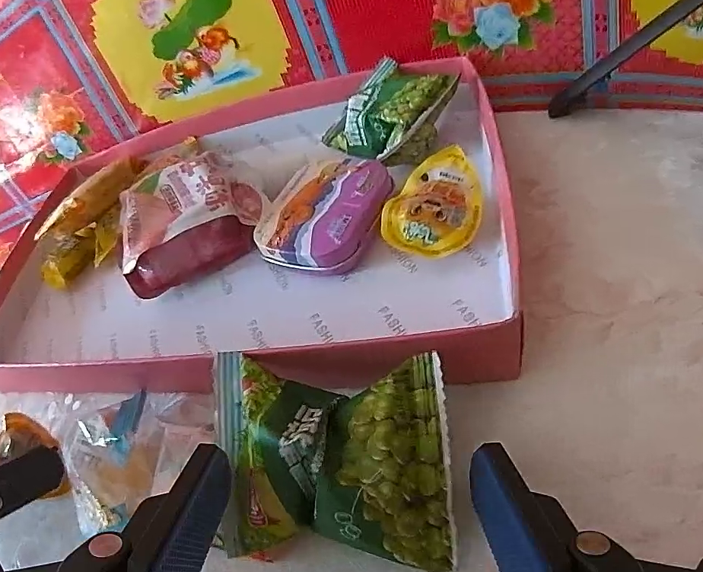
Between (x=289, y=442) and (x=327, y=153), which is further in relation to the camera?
(x=327, y=153)

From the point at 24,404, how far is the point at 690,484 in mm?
286

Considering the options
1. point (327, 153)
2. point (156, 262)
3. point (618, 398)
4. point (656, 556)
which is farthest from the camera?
point (327, 153)

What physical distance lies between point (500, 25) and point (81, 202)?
236 mm

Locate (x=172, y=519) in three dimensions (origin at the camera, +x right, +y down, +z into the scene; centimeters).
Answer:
(-3.5, 4.5, 7.8)

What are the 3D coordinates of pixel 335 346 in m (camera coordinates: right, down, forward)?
(-0.004, 0.016, 0.125)

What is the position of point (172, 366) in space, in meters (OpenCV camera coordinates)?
(-0.059, 0.026, 0.145)

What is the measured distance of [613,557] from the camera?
63 mm

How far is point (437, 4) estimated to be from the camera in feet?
0.66

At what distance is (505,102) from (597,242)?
11.4 cm

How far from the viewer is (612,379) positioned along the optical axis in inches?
5.02

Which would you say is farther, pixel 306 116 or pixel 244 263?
pixel 306 116

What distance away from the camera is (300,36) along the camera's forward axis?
223 millimetres

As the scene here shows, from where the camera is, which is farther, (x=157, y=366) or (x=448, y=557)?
(x=157, y=366)

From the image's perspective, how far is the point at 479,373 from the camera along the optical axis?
13.5 cm

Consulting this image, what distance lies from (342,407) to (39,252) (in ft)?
0.83

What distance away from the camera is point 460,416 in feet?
0.44

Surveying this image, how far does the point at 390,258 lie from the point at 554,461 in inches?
3.89

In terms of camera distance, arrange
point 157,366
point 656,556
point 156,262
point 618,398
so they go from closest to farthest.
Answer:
point 656,556
point 618,398
point 157,366
point 156,262

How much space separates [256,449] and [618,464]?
0.10 meters

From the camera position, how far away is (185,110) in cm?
26.4

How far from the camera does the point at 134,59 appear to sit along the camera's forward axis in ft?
0.78

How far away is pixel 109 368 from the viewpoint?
0.15m
